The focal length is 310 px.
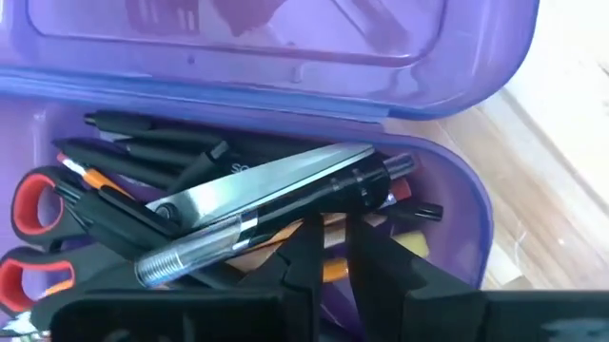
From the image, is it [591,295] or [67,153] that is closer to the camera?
[591,295]

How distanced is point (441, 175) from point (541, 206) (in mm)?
36

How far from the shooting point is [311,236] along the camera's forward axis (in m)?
0.09

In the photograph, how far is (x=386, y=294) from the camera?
0.07 m

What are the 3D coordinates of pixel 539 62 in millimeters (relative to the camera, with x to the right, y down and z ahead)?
(80, -38, 104)

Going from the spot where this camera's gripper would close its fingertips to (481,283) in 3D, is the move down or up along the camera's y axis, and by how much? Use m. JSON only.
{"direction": "down", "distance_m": 0.022}

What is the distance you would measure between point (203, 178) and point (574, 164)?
13.1cm

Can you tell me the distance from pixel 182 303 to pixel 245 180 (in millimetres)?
76

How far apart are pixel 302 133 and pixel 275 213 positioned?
0.03m

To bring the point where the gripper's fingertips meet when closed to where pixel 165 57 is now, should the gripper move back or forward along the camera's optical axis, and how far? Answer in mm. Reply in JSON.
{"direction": "forward", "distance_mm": 26}

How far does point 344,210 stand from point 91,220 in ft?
0.32

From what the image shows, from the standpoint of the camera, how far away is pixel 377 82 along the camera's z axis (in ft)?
0.38

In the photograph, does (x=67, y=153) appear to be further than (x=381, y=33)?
Yes

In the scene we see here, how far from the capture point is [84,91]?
139 mm

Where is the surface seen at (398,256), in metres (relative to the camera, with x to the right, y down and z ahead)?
(0.022, 0.020, 0.072)

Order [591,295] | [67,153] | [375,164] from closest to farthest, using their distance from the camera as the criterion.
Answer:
[591,295] → [375,164] → [67,153]

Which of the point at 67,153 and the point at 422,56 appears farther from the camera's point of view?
the point at 67,153

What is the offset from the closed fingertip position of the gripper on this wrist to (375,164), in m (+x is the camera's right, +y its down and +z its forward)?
(0.014, -0.021, -0.004)

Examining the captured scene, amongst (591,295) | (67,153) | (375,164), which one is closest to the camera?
(591,295)

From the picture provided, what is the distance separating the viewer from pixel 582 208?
106 mm

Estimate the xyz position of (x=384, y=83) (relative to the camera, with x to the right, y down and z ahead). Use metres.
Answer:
(0.030, -0.033, 0.114)

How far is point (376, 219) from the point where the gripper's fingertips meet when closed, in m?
0.01

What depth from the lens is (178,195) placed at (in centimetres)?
11.5

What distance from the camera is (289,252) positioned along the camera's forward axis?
0.246 ft

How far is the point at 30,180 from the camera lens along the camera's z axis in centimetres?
13.6

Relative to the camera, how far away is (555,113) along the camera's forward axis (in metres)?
0.10

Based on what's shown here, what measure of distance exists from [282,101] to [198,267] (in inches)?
2.70
